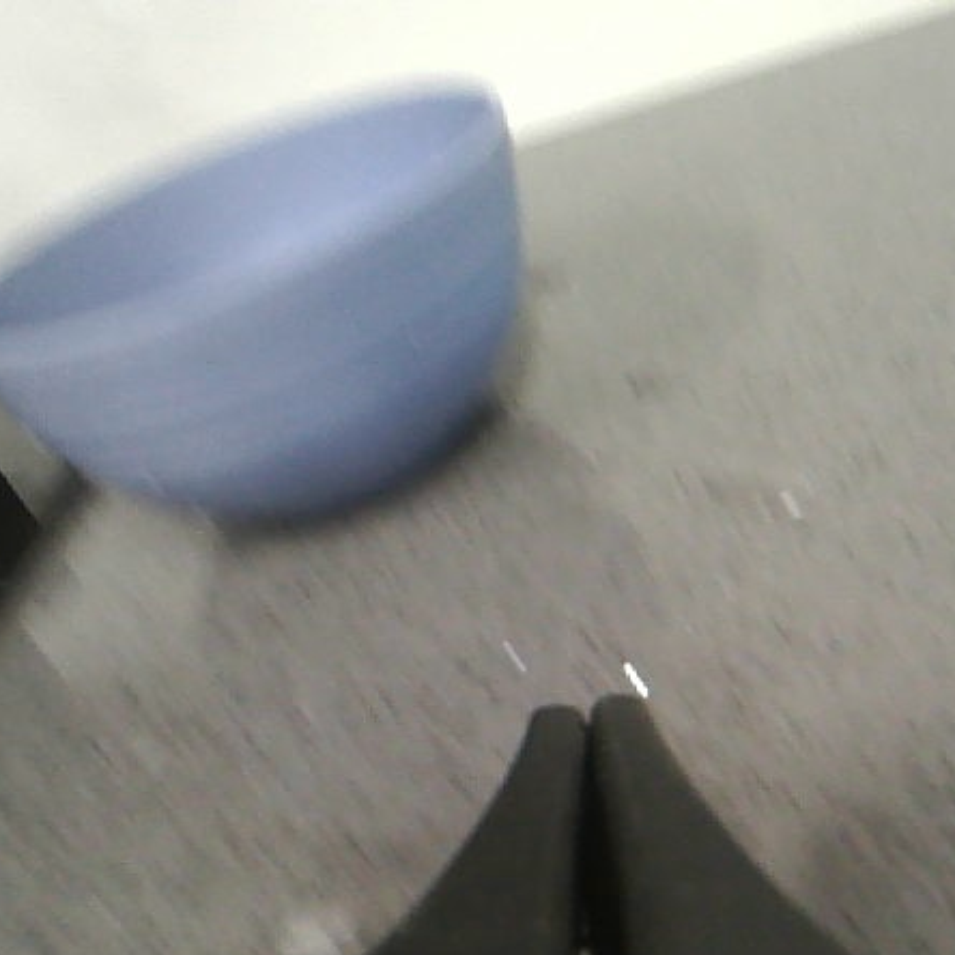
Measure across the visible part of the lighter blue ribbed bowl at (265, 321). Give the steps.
Actual span: about 12.2 cm
Edges: (37, 434), (518, 229)
Span in pixels = sqrt((518 - 37)^2 + (434 - 229)^2) = 523 px
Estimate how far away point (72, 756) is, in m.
0.230
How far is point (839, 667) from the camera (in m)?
0.186
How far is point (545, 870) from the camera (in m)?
0.080
